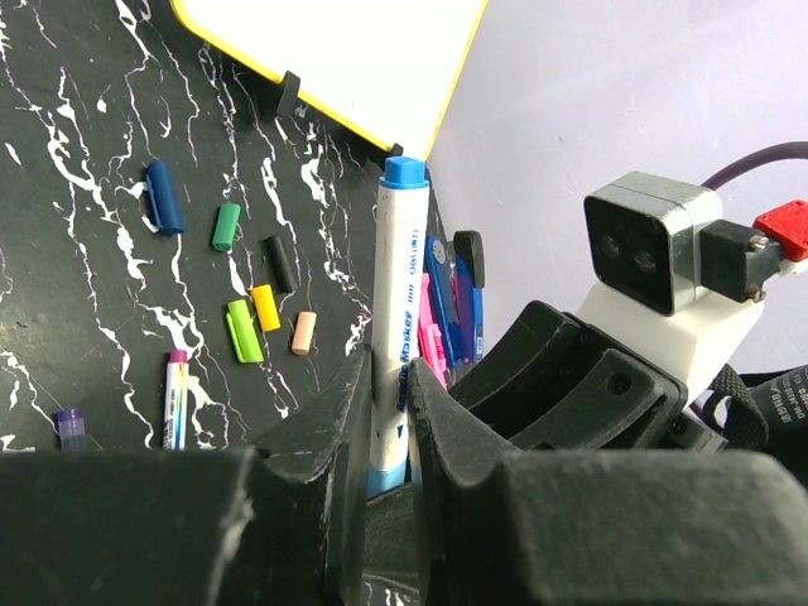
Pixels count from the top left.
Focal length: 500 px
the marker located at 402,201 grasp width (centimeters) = 1.2
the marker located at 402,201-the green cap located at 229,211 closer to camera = marker
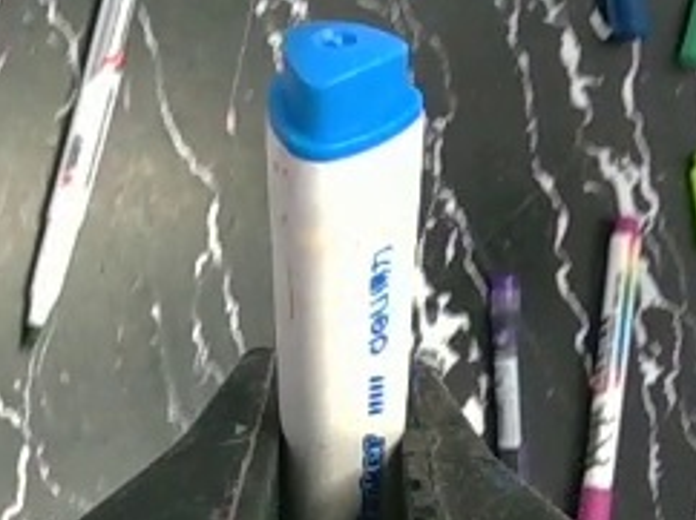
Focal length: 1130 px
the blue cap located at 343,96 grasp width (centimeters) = 1.2
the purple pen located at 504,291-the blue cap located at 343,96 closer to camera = blue cap
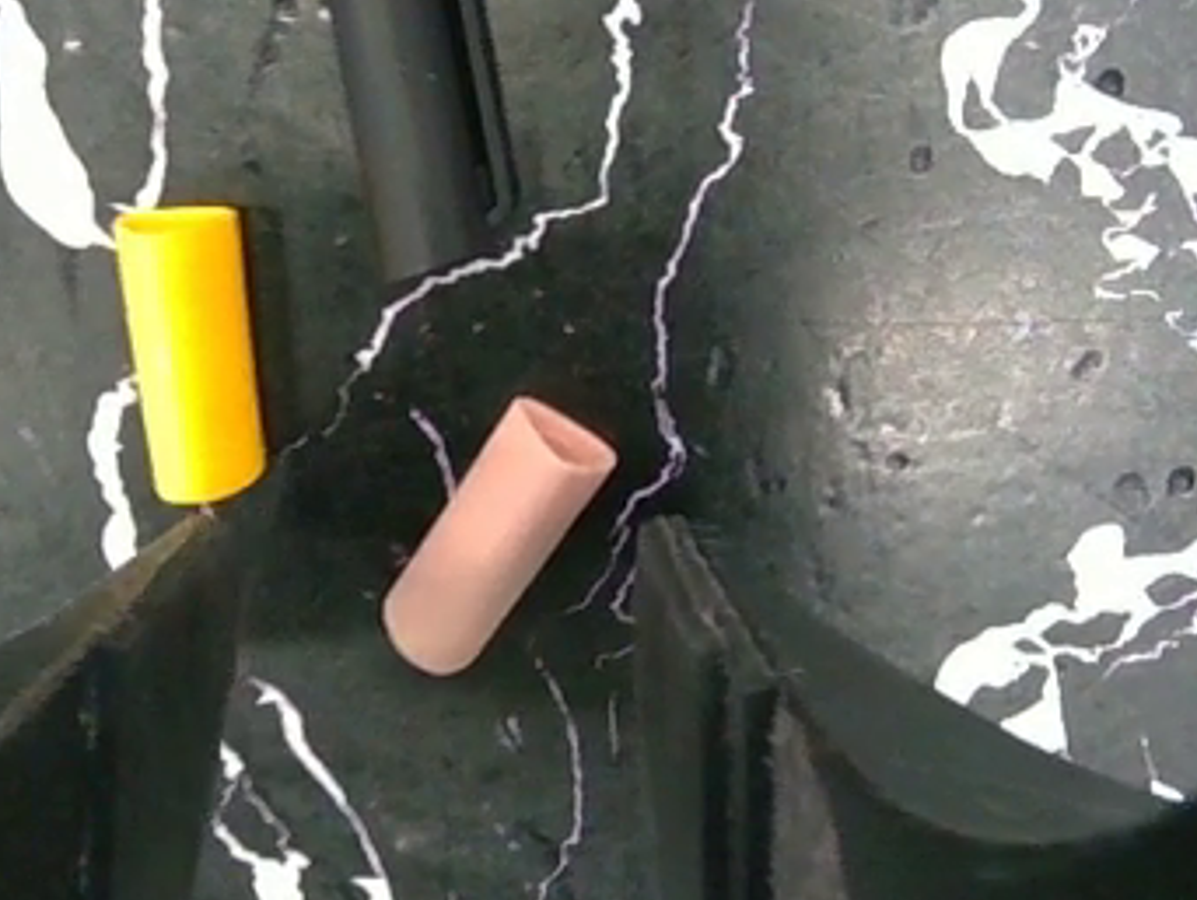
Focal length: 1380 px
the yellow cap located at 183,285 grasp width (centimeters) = 1.2
